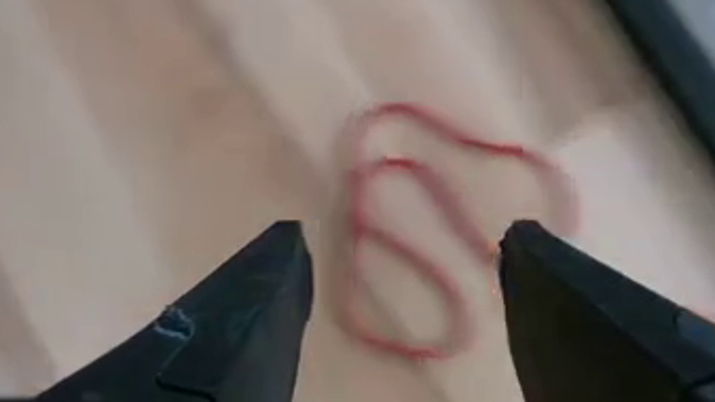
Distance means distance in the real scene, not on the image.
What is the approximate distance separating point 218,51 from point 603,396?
192mm

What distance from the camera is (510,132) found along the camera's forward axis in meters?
0.247

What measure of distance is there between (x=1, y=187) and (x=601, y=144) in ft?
0.679

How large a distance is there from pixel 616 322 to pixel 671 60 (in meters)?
0.204

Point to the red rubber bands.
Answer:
(436, 269)

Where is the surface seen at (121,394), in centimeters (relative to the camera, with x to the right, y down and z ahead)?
(-2.0, 1.6, 5.9)

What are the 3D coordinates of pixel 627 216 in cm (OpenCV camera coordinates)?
(9.6, 0.5, 24.9)

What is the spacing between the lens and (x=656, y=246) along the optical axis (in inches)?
9.78

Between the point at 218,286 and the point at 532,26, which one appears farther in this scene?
the point at 532,26

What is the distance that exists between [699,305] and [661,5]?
108 mm

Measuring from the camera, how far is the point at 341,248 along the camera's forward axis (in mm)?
232

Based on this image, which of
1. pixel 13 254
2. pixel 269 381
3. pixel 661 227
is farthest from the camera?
pixel 661 227

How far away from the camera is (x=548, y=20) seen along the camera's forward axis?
25.7 cm

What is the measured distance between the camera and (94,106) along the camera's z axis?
22.7 cm

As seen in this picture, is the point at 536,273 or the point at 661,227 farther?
the point at 661,227

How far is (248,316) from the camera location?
7.4cm

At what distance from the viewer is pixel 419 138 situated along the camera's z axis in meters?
0.242

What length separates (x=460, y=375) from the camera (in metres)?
0.232
